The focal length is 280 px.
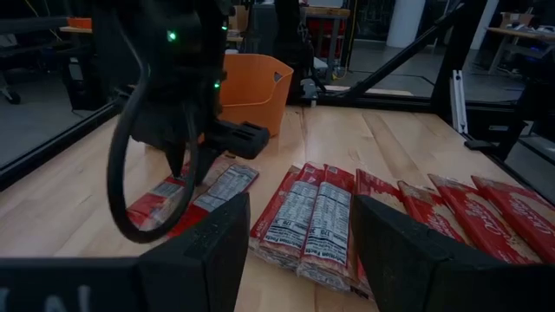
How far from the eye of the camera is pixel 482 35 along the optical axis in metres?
4.571

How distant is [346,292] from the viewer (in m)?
0.257

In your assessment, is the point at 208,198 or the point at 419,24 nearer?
the point at 208,198

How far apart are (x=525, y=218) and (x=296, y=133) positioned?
1.182 feet

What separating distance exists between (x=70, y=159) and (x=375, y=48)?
5.469 metres

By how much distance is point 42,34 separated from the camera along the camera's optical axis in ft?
10.680

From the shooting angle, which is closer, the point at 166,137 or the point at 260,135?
the point at 166,137

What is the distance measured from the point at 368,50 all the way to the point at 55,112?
4.568 m

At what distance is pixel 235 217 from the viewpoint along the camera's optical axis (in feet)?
0.269

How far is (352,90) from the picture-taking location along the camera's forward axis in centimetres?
70.0

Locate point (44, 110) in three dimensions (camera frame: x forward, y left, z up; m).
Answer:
(2.645, 2.236, 0.462)

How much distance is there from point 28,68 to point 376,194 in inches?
177.27

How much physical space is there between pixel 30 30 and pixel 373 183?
13.007 ft

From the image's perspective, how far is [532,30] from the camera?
3.766m

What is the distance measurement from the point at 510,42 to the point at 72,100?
5909 millimetres

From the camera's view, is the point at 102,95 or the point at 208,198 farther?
the point at 102,95

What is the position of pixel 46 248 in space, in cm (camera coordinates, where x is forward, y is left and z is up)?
(28.0, 23.5, -9.0)

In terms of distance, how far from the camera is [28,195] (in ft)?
1.139

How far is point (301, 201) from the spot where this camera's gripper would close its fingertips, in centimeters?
21.7

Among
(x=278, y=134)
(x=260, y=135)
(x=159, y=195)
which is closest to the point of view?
(x=260, y=135)

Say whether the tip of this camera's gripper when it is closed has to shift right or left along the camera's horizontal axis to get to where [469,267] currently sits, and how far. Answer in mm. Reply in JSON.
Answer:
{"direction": "right", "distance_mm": 28}

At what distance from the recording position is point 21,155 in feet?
1.273

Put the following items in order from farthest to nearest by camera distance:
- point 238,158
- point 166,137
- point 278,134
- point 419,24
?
point 419,24 > point 278,134 > point 238,158 > point 166,137

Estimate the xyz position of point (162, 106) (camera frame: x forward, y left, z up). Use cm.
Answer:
(25.1, 10.5, 4.7)

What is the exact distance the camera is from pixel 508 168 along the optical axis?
474 mm

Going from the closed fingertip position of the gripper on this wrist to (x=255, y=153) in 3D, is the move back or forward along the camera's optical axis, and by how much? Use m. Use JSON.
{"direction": "forward", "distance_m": 0.184}

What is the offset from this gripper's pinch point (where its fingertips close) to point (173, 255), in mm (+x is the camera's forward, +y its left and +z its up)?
(-50, 33, -2)
